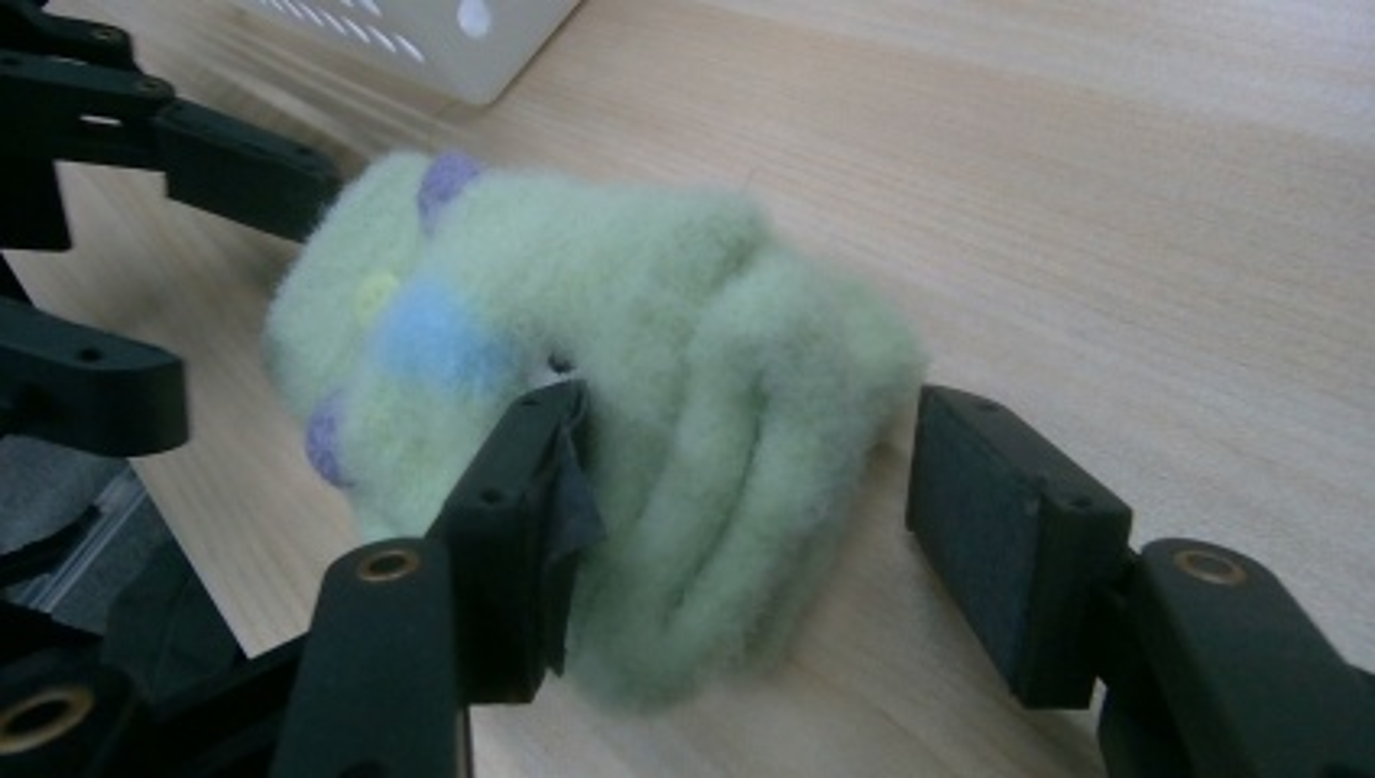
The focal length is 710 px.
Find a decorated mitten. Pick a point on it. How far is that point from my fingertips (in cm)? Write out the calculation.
Where the fingertips would meet: pixel (741, 429), depth ~ 11.2 cm
Decorated mitten: pixel (484, 283), depth ~ 9.5 cm
Forward = object depth - fingertip depth = 9.5 - 11.2 = -1.7 cm
Right of the fingertips ~ -3.6 cm
Down from the fingertips ~ -2.1 cm
Total distance = sqrt(forward**2 + right**2 + down**2) = sqrt((-1.7)**2 + (-3.6)**2 + (-2.1)**2) = 4.5 cm
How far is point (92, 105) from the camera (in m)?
0.153
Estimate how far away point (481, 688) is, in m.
0.070
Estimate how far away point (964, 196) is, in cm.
13.5
